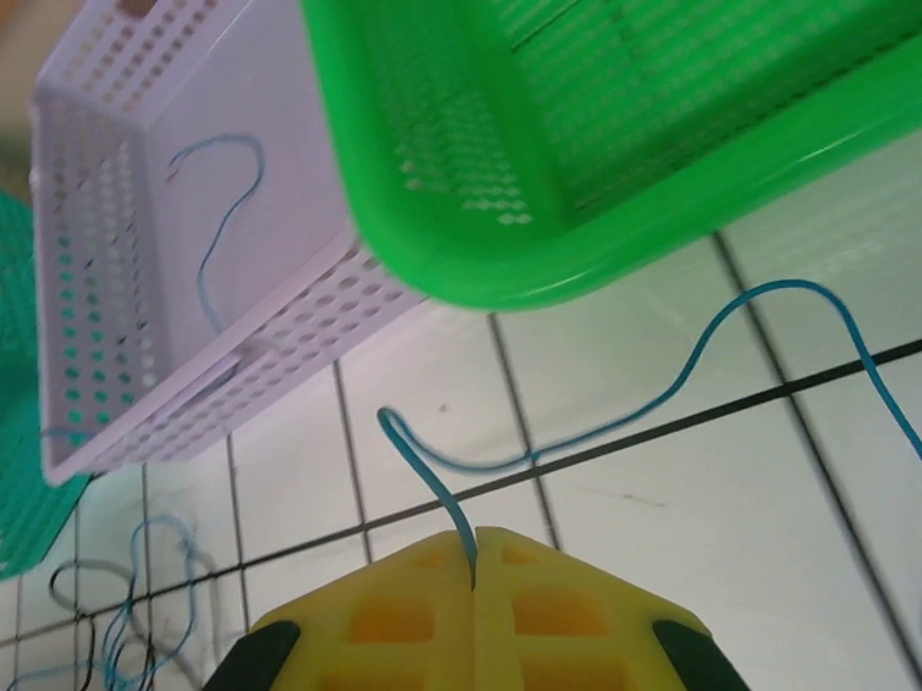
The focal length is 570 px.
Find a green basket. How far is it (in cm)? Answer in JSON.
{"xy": [533, 147], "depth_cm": 25.6}
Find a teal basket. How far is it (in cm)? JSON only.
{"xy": [36, 510], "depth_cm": 41.8}
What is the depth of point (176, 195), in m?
0.441
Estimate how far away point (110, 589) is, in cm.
40.5
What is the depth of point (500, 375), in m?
0.257
